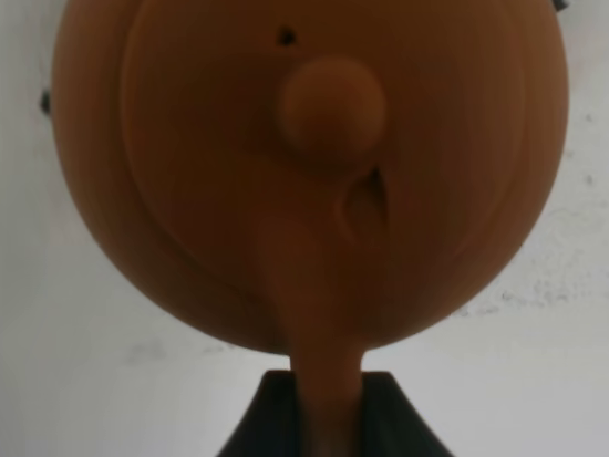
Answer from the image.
**Is the surface at (13, 335) less than 8cm from the camera? Answer yes or no.**
no

**The surface at (595, 53) — depth? Answer in a sentence.**
Relative to the camera, the surface at (595, 53) sits at a depth of 20.0cm.

**Camera-to-surface at (160, 398) range? Answer in a sentence.**
The depth of the surface at (160, 398) is 21.2cm.

**I need to know: is the surface at (512, 432) over 10cm from the camera? Answer yes or no.**
yes

